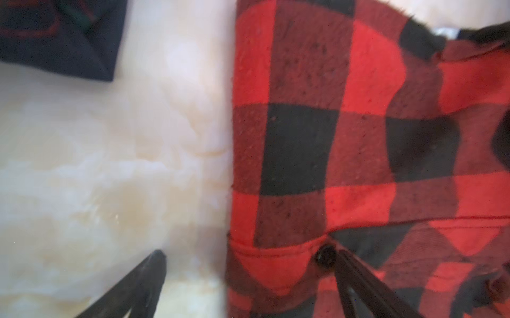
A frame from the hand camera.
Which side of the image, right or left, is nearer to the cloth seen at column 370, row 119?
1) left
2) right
2

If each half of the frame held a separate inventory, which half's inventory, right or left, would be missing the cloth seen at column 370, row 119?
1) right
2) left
2

